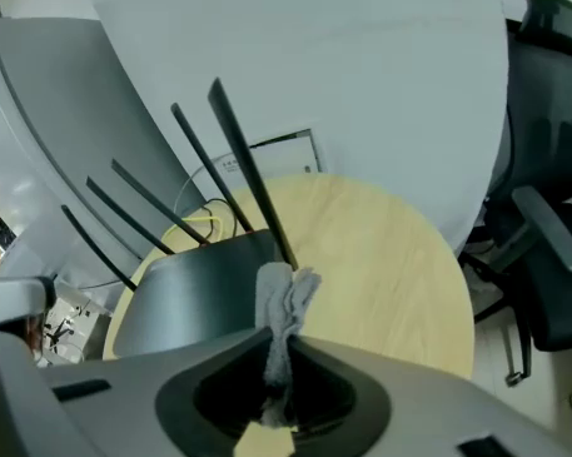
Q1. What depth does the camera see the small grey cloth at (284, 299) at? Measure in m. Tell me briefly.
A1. In camera coordinates, the small grey cloth at (284, 299) has a depth of 0.113 metres.

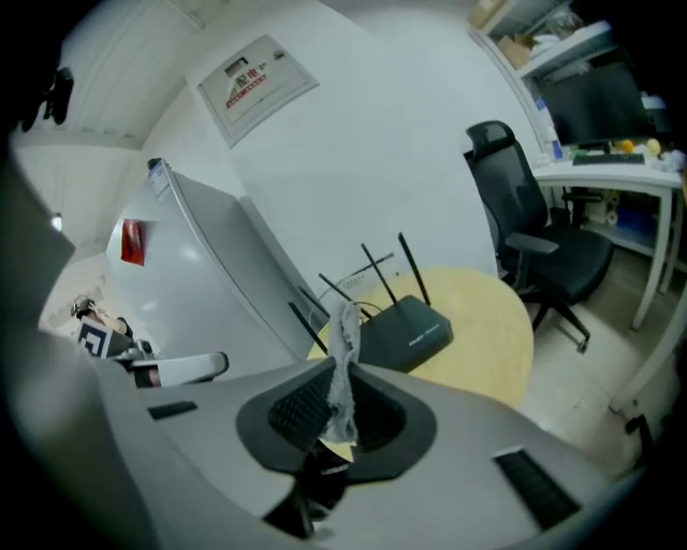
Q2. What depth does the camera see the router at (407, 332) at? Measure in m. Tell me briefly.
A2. In camera coordinates, the router at (407, 332) has a depth of 0.318 metres.

